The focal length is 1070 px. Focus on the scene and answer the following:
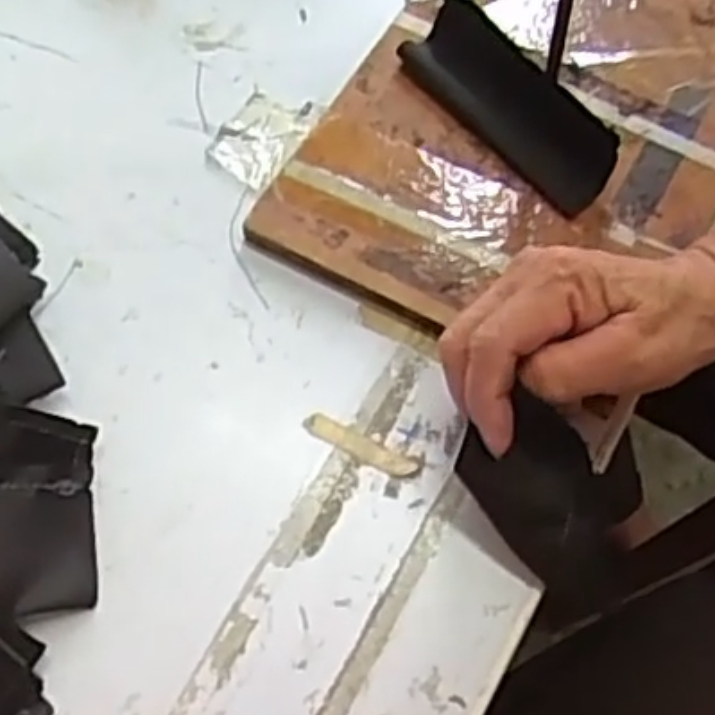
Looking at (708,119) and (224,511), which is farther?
(708,119)

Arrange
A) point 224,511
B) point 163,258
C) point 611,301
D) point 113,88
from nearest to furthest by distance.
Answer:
point 611,301
point 224,511
point 163,258
point 113,88

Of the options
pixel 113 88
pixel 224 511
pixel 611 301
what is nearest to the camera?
pixel 611 301

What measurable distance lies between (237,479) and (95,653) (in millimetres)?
84

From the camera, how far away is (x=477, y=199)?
47.5 cm

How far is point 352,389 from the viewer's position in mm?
445

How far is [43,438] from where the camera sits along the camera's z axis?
16.21 inches

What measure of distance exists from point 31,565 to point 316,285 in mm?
165

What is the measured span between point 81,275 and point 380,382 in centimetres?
14.0

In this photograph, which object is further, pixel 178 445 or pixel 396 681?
pixel 178 445

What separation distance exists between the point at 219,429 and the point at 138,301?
2.72 inches

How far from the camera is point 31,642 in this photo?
39.0 cm

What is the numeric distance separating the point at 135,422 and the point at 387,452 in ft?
0.342

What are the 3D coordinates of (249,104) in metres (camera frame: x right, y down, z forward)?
(-0.051, -0.121, 0.512)

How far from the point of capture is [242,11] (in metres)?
0.540

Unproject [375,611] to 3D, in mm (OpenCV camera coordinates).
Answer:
(7, 96, 404)

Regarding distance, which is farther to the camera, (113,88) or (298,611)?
(113,88)

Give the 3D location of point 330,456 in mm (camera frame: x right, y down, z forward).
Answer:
(-11, 40, 432)

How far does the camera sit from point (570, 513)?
401 millimetres

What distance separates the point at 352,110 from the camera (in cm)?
49.6

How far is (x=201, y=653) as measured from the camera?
399mm

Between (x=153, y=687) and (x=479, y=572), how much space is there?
12.9 centimetres

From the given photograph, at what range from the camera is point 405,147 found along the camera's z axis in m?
0.486
